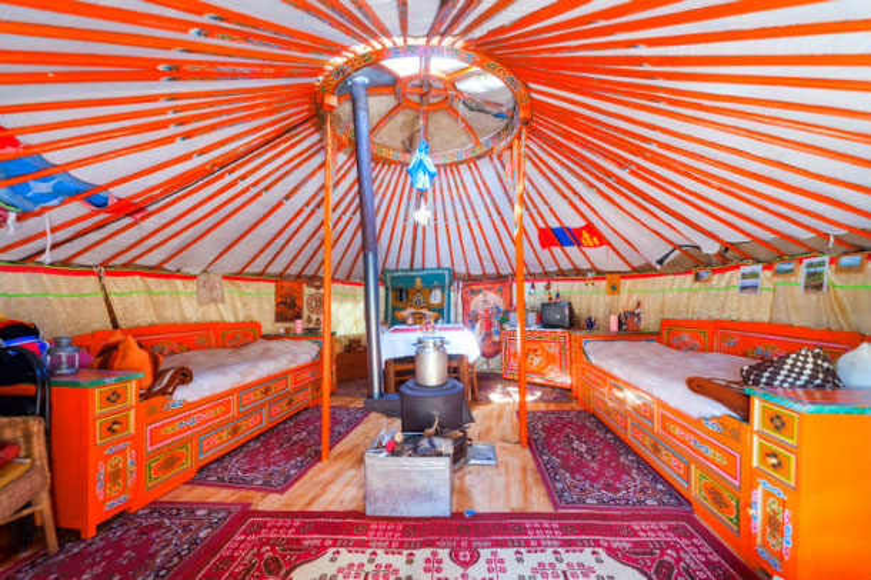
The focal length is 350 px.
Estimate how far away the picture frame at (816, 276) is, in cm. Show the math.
Endpoints: (814, 257), (814, 292)
Actual size ≈ 34.3 cm
Size in pixels = 292 − 257 = 35 px
Distance = focal length × actual size / size in pixels = 350 × 34.3 / 35 = 343.0 cm
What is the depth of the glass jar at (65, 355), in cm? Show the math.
Endpoints: (63, 336), (63, 375)
Actual size ≈ 25.4 cm
Size in pixels = 375 − 336 = 39 px
Distance = focal length × actual size / size in pixels = 350 × 25.4 / 39 = 227.9 cm
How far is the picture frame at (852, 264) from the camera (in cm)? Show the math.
Endpoints: (834, 260), (870, 259)
Actual size ≈ 32.1 cm
Size in pixels = √((870 − 834)² + (260 − 259)²) = 36 px
Distance = focal length × actual size / size in pixels = 350 × 32.1 / 36 = 312.1 cm
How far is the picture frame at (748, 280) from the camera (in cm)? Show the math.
Endpoints: (750, 265), (750, 293)
Actual size ≈ 32.9 cm
Size in pixels = 293 − 265 = 28 px
Distance = focal length × actual size / size in pixels = 350 × 32.9 / 28 = 411.2 cm
